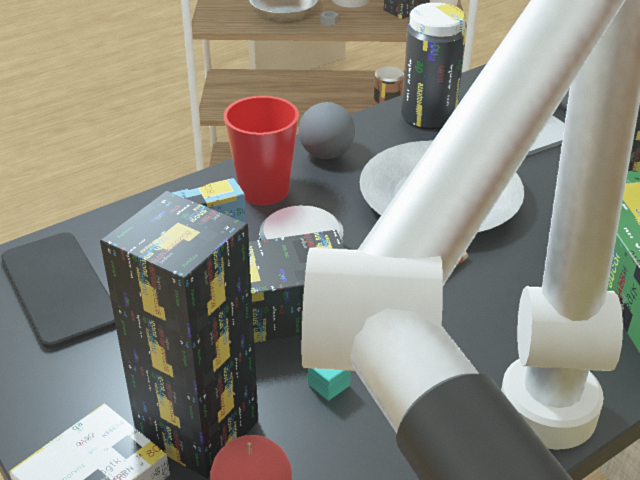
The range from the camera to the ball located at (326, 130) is 103 centimetres.
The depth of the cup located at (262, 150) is 94 centimetres.
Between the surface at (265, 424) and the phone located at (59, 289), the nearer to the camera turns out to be the surface at (265, 424).
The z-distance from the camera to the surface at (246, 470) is 65 centimetres.
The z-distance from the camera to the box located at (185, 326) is 61 centimetres.
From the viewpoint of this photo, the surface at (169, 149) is 264 centimetres away.
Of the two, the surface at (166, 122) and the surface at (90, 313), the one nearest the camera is the surface at (90, 313).
